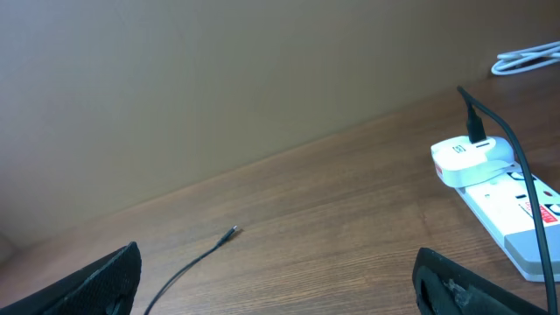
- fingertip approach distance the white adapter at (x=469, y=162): 19 cm
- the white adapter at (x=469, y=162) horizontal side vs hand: right
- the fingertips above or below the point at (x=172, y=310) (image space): above
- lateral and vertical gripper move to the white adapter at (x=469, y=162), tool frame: right by 19 cm and down by 5 cm
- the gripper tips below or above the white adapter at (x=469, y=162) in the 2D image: below
